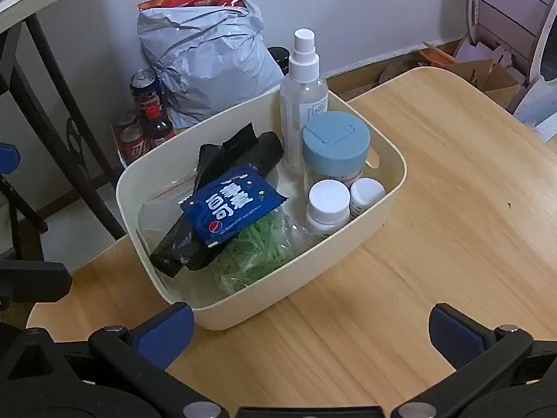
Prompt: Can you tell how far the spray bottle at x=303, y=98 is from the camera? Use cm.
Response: Roughly 26.6 cm.

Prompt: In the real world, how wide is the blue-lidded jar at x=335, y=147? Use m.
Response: About 0.047 m, judging by the image.

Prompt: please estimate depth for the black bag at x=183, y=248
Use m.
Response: It's roughly 0.244 m from the lens.

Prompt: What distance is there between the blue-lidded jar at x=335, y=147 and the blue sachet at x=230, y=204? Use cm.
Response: It comes to 8.5 cm.

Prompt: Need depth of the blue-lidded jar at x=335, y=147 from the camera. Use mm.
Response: It's roughly 254 mm from the lens.

